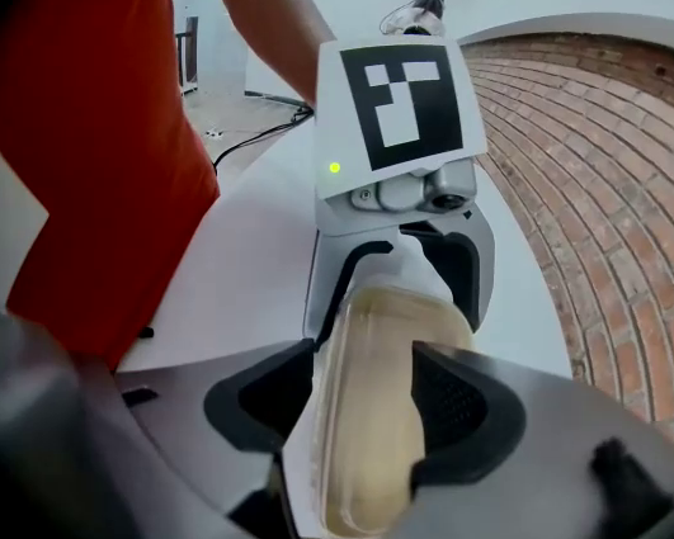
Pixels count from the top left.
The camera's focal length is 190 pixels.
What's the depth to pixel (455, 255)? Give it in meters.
~0.146 m

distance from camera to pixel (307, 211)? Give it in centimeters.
~24.5 cm

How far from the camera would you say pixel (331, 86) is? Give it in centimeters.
~7.0 cm

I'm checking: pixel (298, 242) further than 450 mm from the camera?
No

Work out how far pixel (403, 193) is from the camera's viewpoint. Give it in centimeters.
~10.7 cm

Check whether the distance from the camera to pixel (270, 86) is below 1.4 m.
No

